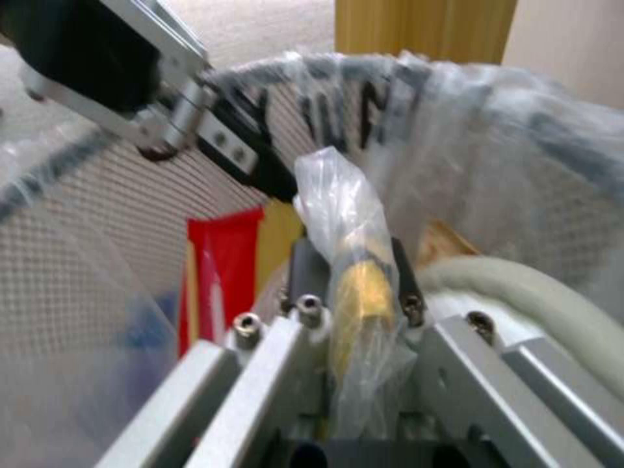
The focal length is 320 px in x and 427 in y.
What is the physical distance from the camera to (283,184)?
0.589 ft

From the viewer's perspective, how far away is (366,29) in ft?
1.814

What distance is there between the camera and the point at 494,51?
28.62 inches

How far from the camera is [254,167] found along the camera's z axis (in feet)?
0.562

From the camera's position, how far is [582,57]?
0.766 metres

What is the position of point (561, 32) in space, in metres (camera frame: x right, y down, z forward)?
(0.630, -0.380, 0.792)

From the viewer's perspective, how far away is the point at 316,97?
0.157m

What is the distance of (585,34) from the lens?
2.463 ft

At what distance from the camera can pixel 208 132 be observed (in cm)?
15.8

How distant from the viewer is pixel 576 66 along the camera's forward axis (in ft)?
2.569
